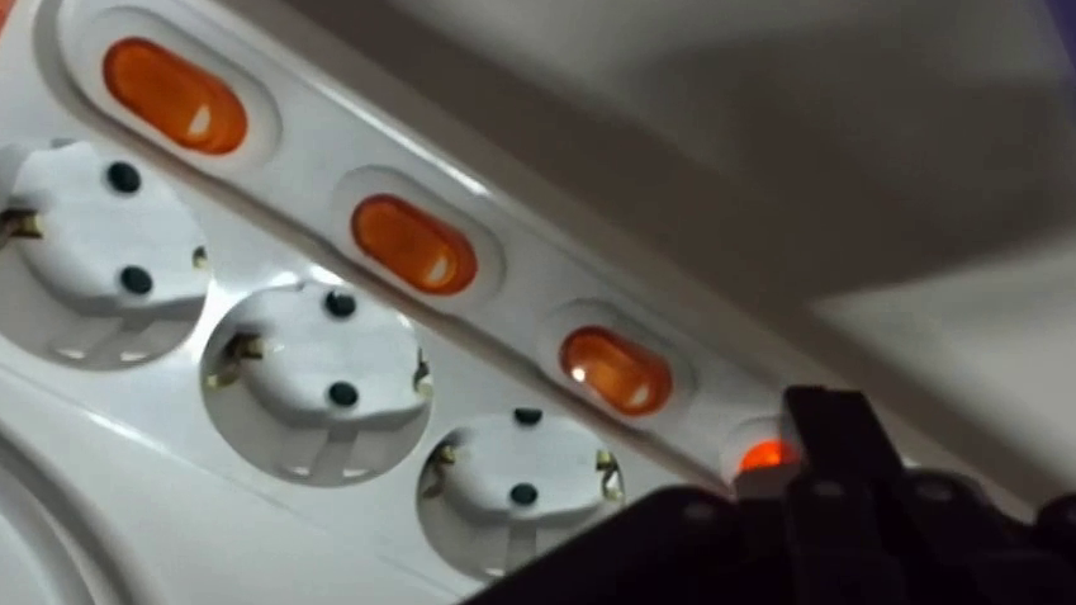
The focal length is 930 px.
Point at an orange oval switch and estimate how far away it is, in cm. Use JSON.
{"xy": [181, 99], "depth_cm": 14.5}
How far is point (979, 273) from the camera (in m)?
0.208
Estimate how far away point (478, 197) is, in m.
0.157
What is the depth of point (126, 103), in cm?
14.4
